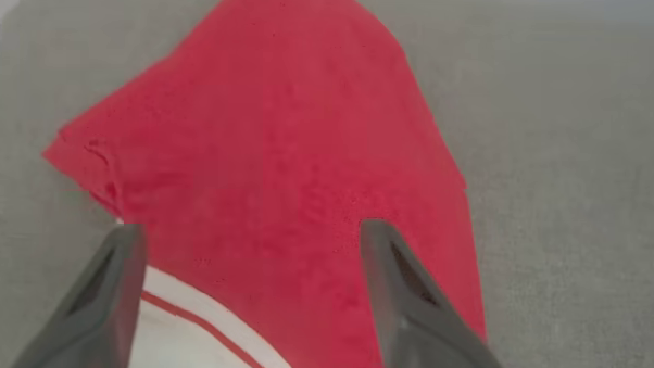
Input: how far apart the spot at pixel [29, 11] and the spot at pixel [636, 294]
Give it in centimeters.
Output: It comes to 38.5 centimeters.
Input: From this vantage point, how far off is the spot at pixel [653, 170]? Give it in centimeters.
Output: Approximately 32.6 centimeters.
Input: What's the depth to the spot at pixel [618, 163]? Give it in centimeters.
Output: I'd say 32.5 centimeters.
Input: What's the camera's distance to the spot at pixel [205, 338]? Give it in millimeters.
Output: Estimated at 221 millimeters.
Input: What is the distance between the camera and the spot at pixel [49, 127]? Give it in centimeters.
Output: About 28.4 centimeters from the camera.
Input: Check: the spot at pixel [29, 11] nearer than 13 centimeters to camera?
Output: No
